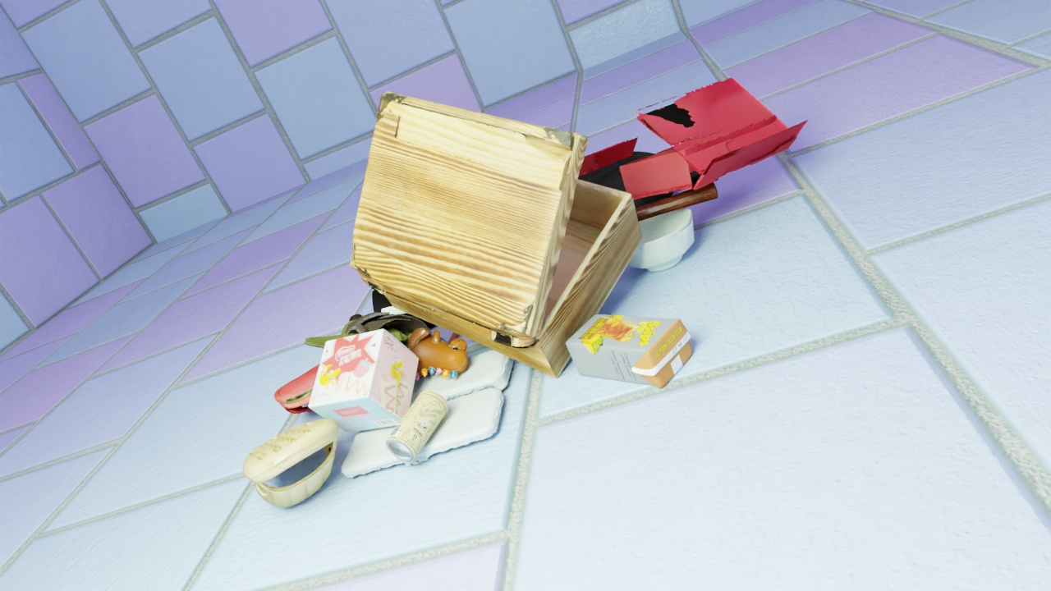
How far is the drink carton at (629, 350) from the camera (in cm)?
84.8
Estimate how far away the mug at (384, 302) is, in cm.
117.4
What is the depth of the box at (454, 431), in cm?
93.4
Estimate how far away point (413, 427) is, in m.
0.834
